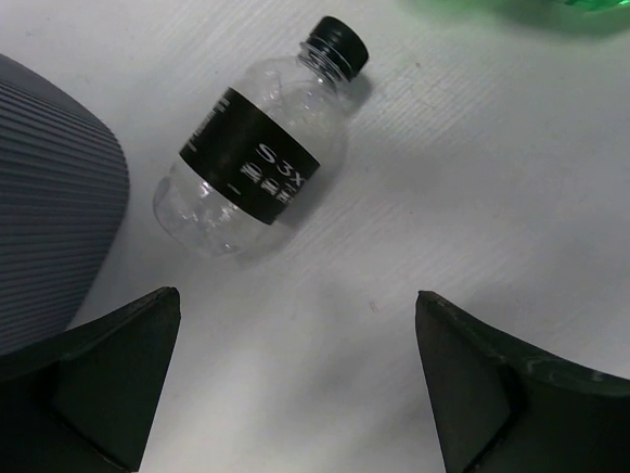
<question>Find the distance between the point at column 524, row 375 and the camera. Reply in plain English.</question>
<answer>The point at column 524, row 375 lies at roughly 7.4 cm from the camera.</answer>
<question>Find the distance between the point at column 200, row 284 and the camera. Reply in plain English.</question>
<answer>The point at column 200, row 284 lies at roughly 26.8 cm from the camera.</answer>
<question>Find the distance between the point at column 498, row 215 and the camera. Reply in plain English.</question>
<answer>The point at column 498, row 215 lies at roughly 22.9 cm from the camera.</answer>
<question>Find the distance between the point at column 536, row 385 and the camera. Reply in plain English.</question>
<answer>The point at column 536, row 385 lies at roughly 6.8 cm from the camera.</answer>
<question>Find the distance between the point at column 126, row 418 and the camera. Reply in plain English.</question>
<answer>The point at column 126, row 418 lies at roughly 10.8 cm from the camera.</answer>
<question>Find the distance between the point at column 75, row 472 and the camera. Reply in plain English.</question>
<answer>The point at column 75, row 472 lies at roughly 8.5 cm from the camera.</answer>
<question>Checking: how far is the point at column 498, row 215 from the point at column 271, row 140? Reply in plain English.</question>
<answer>The point at column 271, row 140 lies at a distance from the point at column 498, row 215 of about 12.7 cm.</answer>
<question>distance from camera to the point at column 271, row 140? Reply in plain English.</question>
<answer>From where the picture was taken, the point at column 271, row 140 is about 19.2 cm away.</answer>
